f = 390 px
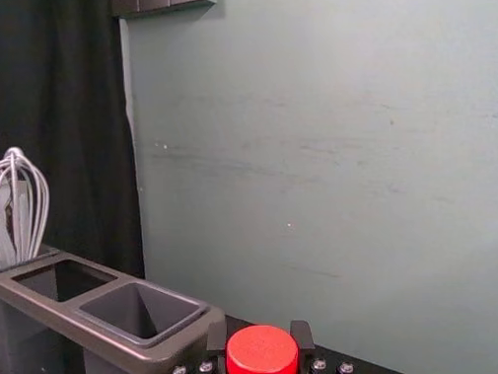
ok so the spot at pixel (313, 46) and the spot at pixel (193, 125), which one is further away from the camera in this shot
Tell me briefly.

I'd go with the spot at pixel (193, 125).

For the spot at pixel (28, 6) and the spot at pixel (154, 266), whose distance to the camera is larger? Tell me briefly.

The spot at pixel (154, 266), by depth.

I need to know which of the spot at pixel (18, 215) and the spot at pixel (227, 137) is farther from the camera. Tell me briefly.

My answer is the spot at pixel (227, 137).

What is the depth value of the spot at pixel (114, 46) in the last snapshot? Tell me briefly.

Looks like 34.8 inches.

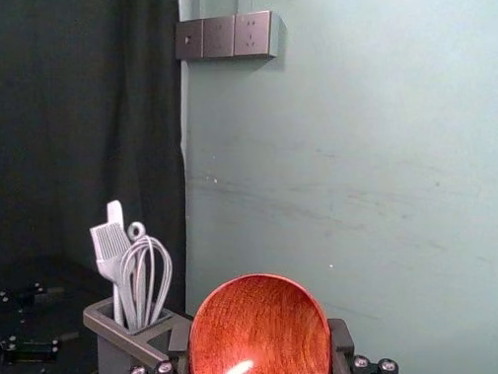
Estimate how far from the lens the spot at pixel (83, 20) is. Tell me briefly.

32.4 inches, roughly.

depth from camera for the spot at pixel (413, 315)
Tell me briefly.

About 30.2 inches.

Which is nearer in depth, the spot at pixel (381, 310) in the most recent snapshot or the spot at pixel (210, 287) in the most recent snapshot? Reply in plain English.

The spot at pixel (381, 310) in the most recent snapshot, it seems.

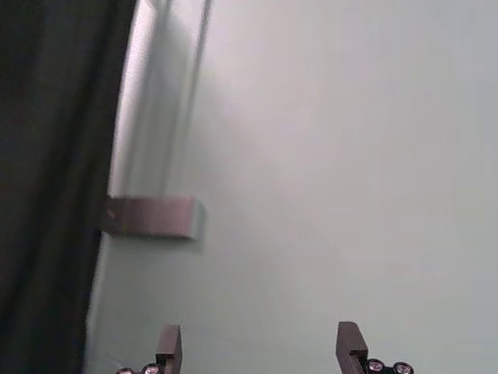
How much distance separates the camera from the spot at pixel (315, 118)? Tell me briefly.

About 31.2 inches from the camera.

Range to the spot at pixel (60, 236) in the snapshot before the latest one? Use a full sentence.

The spot at pixel (60, 236) in the snapshot before the latest one sits about 35.1 inches away.

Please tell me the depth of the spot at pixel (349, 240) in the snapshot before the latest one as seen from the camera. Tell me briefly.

It's roughly 32.1 inches from the lens.

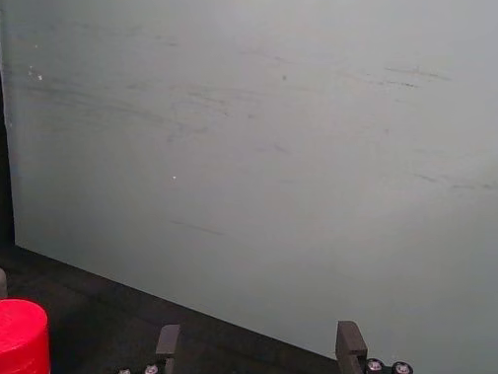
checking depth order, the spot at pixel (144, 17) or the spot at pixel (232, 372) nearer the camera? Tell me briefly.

That's the spot at pixel (232, 372).

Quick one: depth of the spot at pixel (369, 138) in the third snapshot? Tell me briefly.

28.9 inches from the camera.

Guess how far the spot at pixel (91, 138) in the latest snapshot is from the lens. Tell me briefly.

30.3 inches, roughly.

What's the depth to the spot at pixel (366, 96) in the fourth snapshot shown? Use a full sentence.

The spot at pixel (366, 96) in the fourth snapshot shown sits about 23.3 inches away.

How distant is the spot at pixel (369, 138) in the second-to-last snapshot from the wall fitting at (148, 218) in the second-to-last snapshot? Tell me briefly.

The distance is about 19.3 inches.

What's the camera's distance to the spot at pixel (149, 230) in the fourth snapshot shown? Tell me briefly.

It's roughly 31.0 inches from the lens.

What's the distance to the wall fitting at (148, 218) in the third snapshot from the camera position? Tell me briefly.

It's about 33.6 inches away.

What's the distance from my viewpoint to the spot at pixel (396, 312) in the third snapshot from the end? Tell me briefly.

Looks like 30.8 inches.

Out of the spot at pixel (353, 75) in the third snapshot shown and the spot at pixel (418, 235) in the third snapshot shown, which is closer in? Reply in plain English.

The spot at pixel (418, 235) in the third snapshot shown, it seems.

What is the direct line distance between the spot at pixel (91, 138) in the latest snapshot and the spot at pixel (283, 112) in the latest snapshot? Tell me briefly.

Approximately 15.6 inches.

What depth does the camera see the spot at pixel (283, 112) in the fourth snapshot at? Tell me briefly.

The depth is 25.1 inches.

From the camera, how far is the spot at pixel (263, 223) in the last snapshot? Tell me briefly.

It's 27.7 inches away.

